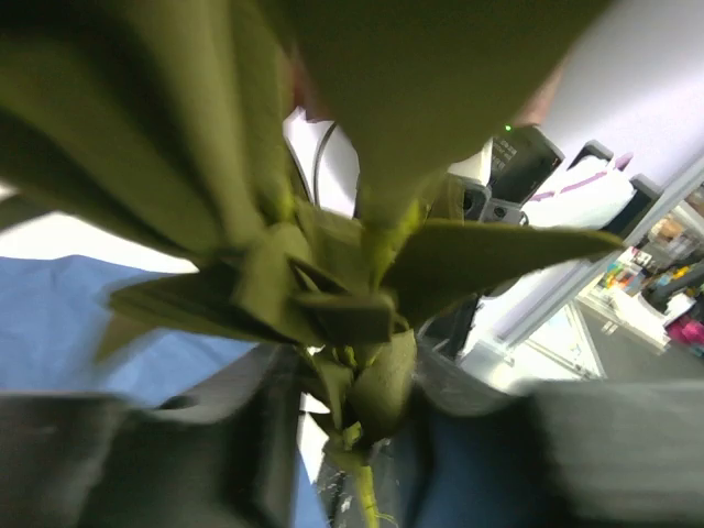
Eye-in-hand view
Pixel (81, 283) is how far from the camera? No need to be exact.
54 cm.
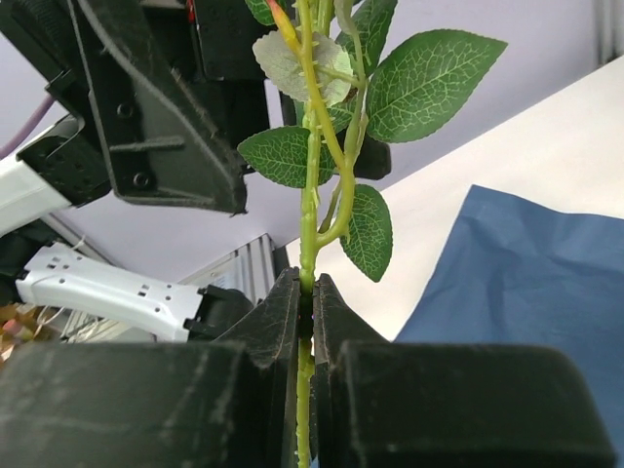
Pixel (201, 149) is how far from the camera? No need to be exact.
13 cm.
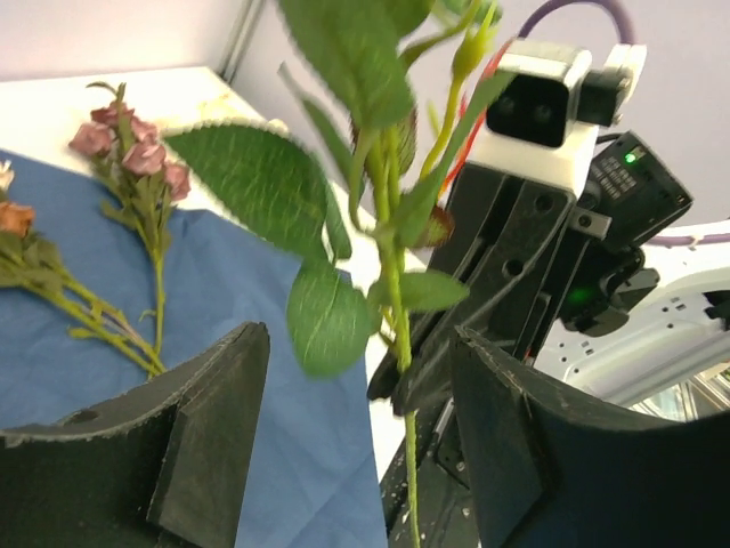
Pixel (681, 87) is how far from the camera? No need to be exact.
57 cm.
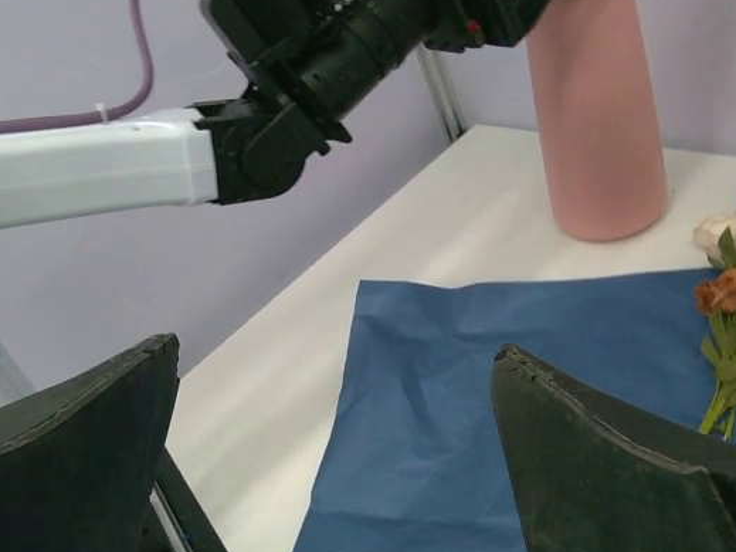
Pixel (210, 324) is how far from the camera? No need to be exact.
84 cm.
